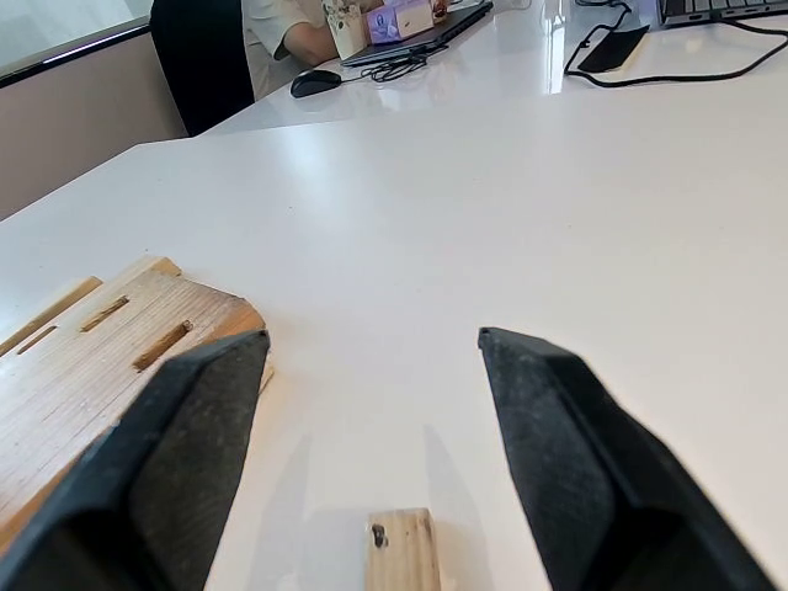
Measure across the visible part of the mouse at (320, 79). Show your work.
Actual size ≈ 10.0 cm
Endpoints: (290, 88), (338, 74)
Apparent size = √((338 - 290)² + (88 - 74)²) = 50 px
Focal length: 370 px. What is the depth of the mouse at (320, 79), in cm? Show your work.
Distance = focal length × actual size / apparent size = 370 × 10.0 / 50 = 74.0 cm
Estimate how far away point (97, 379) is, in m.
0.211
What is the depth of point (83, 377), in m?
0.215
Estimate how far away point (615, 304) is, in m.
0.196
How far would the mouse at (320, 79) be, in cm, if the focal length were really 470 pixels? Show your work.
Distance = focal length × actual size / apparent size = 470 × 10.0 / 50 = 94.0 cm
